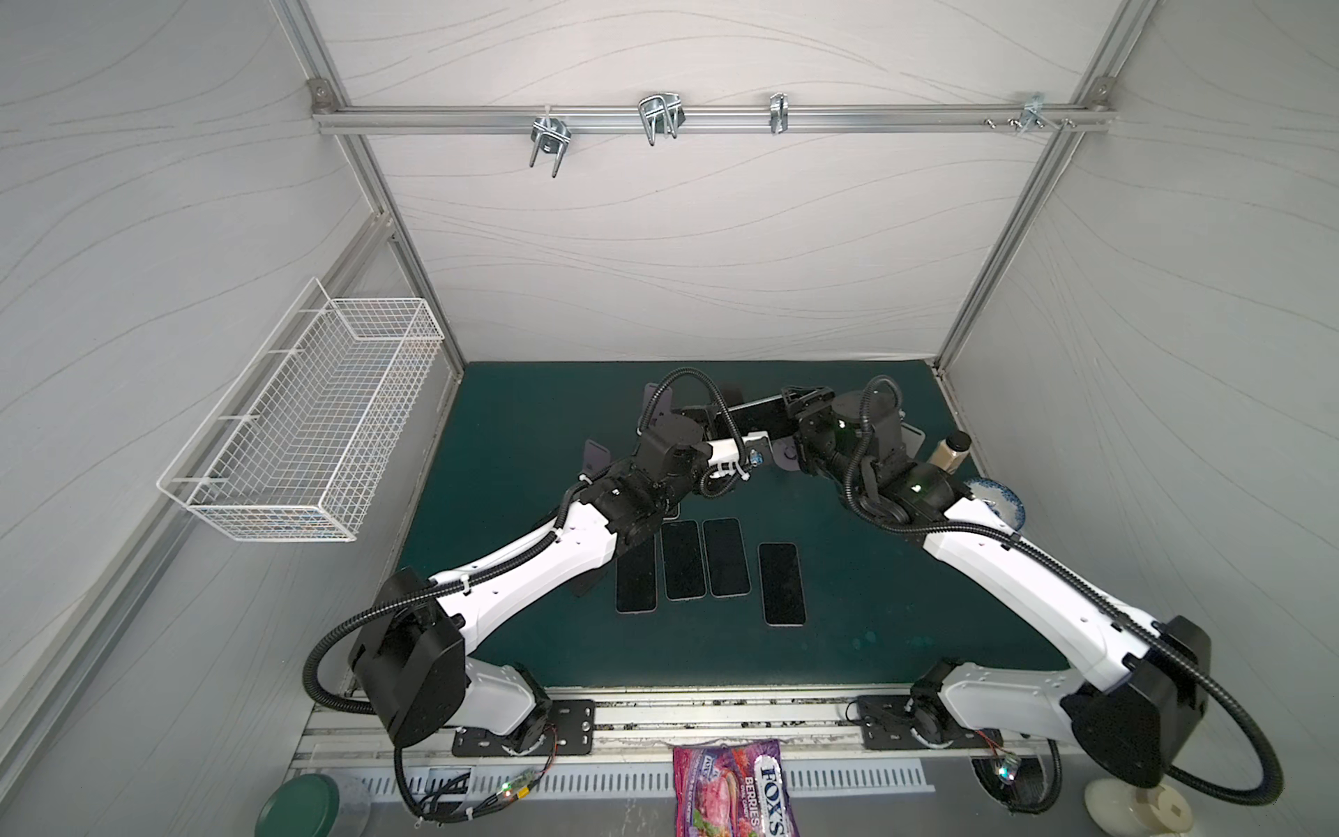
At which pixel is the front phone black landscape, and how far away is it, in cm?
(683, 553), 93.0 cm
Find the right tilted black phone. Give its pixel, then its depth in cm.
(783, 598), 87.4 cm
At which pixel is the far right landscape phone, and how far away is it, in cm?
(727, 559), 91.7 cm
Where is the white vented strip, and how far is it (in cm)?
(418, 780), 71.3 cm
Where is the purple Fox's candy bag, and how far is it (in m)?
(736, 788), 0.686 m
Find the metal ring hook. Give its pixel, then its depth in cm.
(779, 120), 79.8 cm
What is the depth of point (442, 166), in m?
0.900
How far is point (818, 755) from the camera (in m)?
0.738
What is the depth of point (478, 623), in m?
0.433
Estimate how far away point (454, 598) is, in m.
0.439
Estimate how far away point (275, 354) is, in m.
0.692
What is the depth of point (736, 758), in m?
0.709
